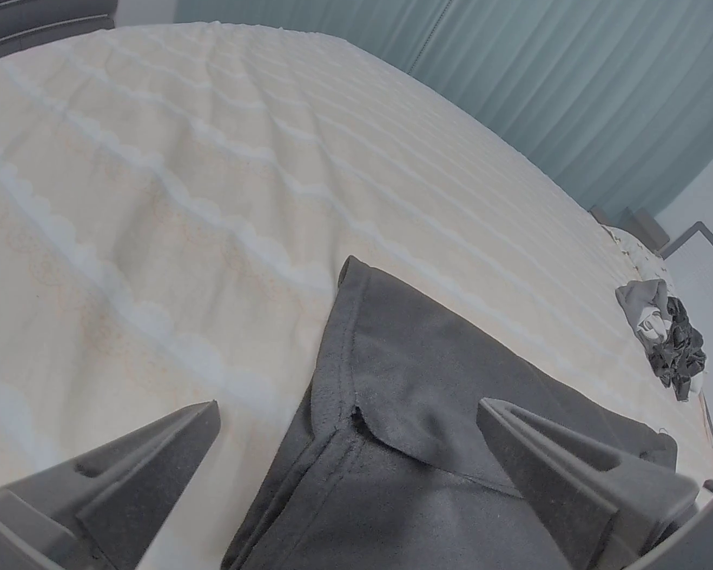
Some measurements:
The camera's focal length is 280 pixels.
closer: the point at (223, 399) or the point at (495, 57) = point at (223, 399)
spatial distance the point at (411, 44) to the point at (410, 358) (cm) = 158
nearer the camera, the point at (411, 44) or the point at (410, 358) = point at (410, 358)
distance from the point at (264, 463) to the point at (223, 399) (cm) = 3
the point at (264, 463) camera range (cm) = 10
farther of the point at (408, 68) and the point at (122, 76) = point at (408, 68)
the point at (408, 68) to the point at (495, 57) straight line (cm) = 44
